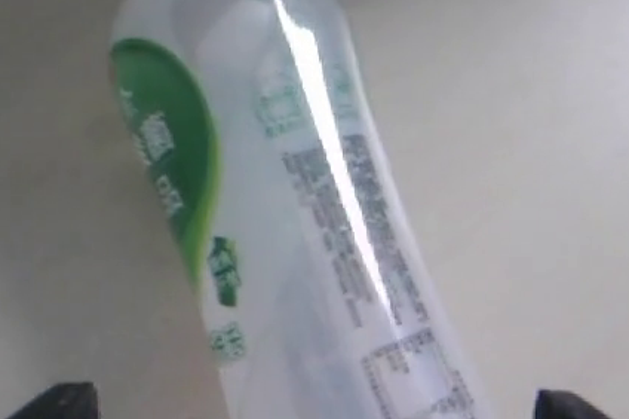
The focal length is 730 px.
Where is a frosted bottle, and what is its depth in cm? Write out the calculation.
Position in the image: (306, 265)
Edges: (181, 254), (395, 186)
Apparent size = √((395 − 181)² + (254 − 186)²) = 225 px
Real size ≈ 5.3 cm
Depth = focal length × real size / apparent size = 730 × 5.3 / 225 = 17.2 cm
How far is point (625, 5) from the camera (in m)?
0.26
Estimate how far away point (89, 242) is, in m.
0.21
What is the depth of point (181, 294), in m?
0.21
